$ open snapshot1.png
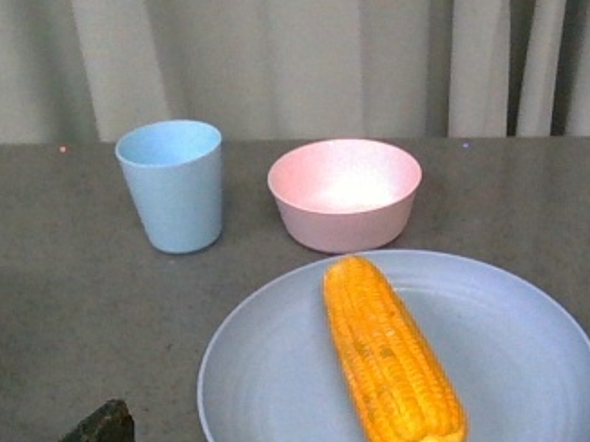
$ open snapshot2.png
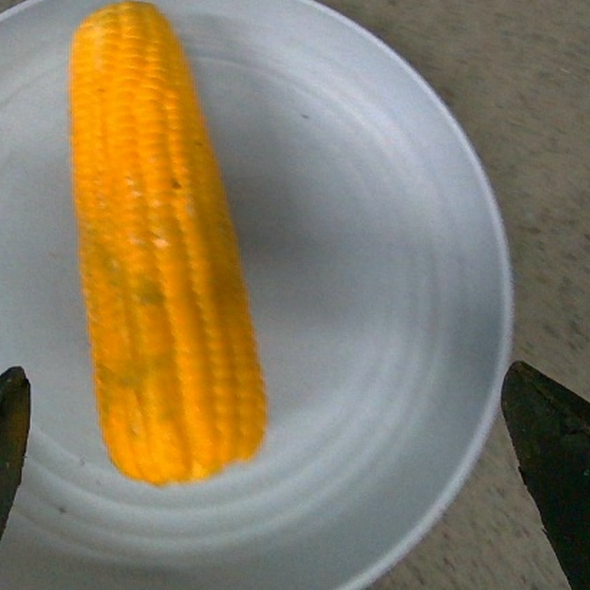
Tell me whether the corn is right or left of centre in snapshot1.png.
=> Right.
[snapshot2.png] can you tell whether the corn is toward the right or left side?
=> Left.
